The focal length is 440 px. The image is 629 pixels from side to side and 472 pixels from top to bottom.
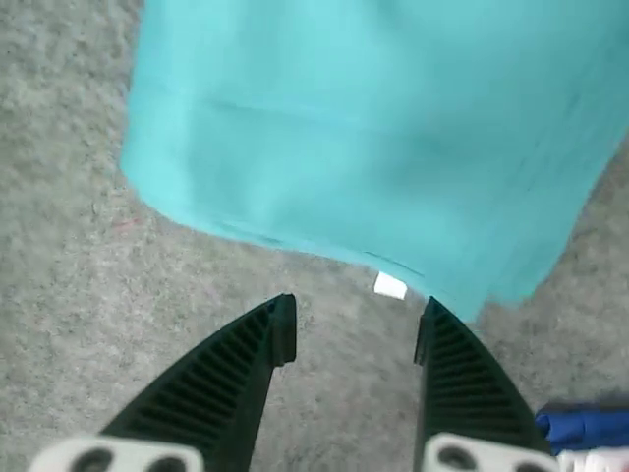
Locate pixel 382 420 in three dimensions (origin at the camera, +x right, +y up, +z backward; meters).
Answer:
(0.033, -0.102, -0.246)

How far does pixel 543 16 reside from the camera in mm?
159

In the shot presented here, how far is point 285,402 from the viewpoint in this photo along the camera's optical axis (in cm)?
24.0

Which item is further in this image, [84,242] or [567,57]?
[84,242]

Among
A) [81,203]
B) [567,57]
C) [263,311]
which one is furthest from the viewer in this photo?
[81,203]

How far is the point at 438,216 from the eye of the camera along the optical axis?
192mm

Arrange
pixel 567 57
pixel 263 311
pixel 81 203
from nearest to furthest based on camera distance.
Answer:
pixel 263 311 → pixel 567 57 → pixel 81 203

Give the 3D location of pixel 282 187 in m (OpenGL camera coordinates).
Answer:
(-0.017, 0.020, -0.184)

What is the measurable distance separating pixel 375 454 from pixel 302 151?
0.182m

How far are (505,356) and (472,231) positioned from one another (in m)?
0.074

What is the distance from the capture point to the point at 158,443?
75 millimetres

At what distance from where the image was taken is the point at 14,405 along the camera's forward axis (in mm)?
243

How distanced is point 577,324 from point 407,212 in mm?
104

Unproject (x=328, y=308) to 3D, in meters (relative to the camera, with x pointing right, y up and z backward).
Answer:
(0.002, -0.035, -0.215)

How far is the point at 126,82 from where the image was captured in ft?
0.559

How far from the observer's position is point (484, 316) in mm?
214

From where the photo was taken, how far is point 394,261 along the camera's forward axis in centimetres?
20.1

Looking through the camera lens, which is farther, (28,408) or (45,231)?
(28,408)

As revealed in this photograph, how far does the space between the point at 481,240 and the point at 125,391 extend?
19.8cm

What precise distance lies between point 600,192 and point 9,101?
243 mm

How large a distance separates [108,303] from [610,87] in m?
0.236

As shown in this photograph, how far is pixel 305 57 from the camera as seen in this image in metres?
0.165

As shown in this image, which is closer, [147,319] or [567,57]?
[567,57]
